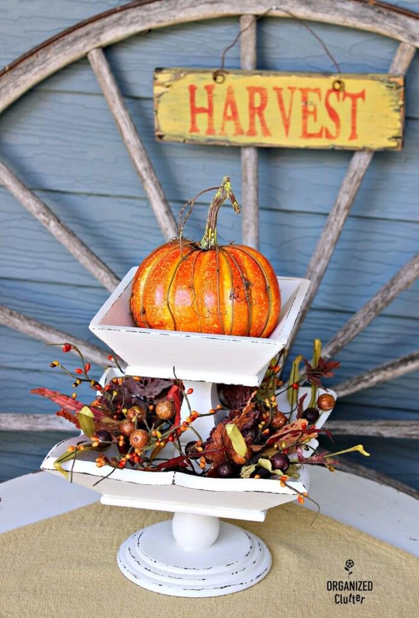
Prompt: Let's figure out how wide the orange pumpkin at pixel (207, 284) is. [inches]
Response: Approx. 6.9 in.

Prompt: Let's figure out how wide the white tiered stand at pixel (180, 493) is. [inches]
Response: Approx. 11.9 in.

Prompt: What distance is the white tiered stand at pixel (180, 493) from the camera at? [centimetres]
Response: Approx. 137.6 cm.

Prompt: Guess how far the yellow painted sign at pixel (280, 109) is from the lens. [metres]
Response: Approx. 1.772 m.

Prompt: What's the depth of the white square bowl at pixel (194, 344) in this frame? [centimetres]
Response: Approx. 134.8 cm.

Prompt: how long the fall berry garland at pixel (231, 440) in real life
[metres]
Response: Approx. 0.391 m.

